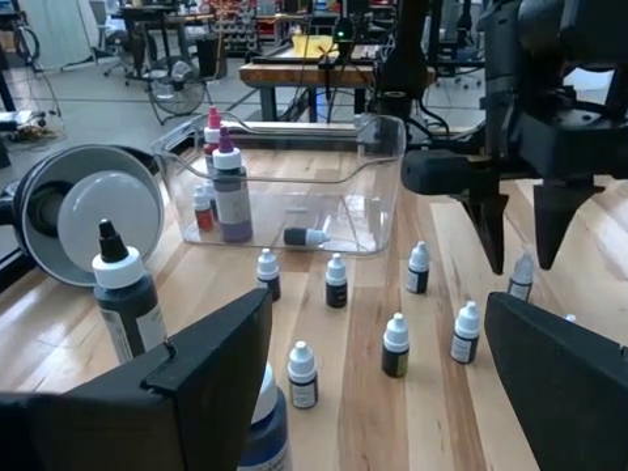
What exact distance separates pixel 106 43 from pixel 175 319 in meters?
6.058

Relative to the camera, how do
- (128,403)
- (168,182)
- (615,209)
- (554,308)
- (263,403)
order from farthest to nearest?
1. (615,209)
2. (168,182)
3. (554,308)
4. (263,403)
5. (128,403)

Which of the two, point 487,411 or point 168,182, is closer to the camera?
point 487,411

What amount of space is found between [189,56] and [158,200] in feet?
17.093

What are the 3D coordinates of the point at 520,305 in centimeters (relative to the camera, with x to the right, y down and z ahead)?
(4.6, 1.6, 9.0)

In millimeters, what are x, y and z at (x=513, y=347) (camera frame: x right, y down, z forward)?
(43, 24, 88)

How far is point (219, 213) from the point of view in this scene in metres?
0.455

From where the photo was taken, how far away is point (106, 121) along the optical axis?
4357mm

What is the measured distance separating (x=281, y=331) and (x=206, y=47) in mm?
5278

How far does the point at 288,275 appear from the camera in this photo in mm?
410

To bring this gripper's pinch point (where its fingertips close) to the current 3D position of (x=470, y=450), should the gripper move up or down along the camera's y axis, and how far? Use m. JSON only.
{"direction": "down", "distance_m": 0.106}

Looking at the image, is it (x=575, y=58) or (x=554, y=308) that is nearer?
(x=575, y=58)

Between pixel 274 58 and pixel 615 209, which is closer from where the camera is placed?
pixel 615 209

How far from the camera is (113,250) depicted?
26.9 centimetres

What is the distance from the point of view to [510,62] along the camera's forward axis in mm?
286

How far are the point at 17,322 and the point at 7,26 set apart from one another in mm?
4540

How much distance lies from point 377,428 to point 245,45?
5.402 metres

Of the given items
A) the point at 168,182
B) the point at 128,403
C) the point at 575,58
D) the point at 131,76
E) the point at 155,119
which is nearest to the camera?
the point at 128,403

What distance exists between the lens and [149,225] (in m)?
0.436

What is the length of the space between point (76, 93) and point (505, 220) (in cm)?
575.0

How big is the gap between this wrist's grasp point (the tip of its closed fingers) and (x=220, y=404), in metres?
0.049

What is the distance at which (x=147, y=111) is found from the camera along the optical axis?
4.565 meters

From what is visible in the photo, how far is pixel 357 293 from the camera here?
380 mm

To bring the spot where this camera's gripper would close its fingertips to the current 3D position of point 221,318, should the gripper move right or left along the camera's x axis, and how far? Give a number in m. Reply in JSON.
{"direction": "left", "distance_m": 0.038}

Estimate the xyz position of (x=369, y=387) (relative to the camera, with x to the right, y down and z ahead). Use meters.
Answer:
(0.038, 0.104, 0.285)

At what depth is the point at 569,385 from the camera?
0.227 feet

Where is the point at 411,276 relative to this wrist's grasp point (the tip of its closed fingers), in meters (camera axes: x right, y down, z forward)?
(0.069, 0.017, 0.268)
